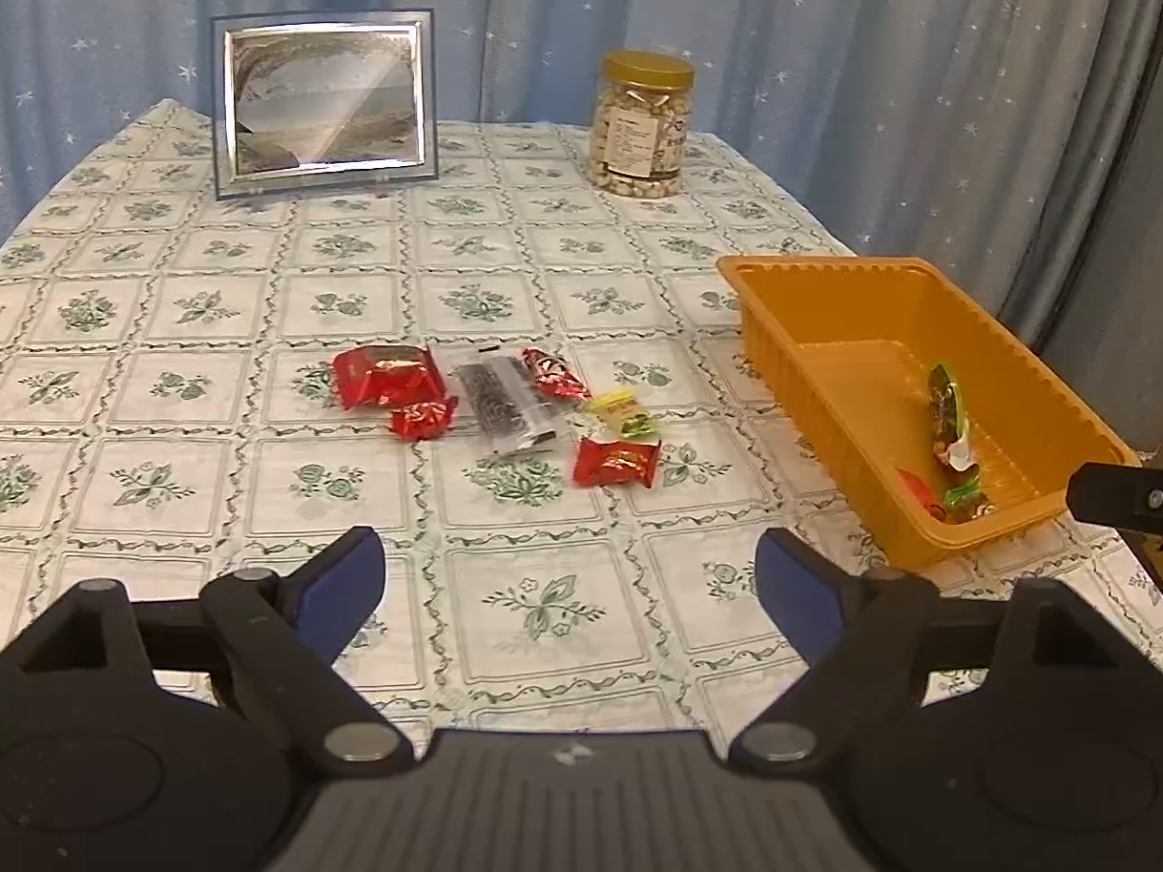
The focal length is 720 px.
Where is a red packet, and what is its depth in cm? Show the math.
Position in the image: (614, 464)
Endpoints: (574, 462), (657, 466)
Size in pixels = √((657 − 574)² + (466 − 462)²) = 83 px
Actual size ≈ 4.6 cm
Distance = focal length × actual size / size in pixels = 720 × 4.6 / 83 = 39.9 cm
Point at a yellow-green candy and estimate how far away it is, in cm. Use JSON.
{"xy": [621, 416], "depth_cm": 42.8}
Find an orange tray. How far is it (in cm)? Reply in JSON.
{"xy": [791, 297], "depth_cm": 51.9}
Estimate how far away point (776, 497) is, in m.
0.400
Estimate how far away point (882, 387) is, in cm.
50.7
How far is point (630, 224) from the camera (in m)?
0.669
